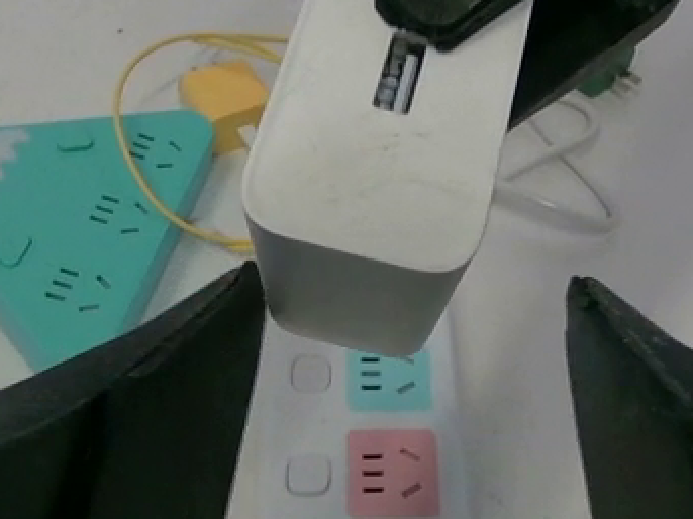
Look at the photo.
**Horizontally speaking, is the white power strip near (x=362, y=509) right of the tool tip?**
Nope.

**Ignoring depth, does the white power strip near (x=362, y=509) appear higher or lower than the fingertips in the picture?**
Lower.

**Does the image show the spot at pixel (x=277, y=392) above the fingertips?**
Nope.

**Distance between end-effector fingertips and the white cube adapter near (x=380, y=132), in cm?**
Approx. 5.2 cm.

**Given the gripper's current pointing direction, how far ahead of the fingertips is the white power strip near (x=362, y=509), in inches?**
Approx. 0.5 in.

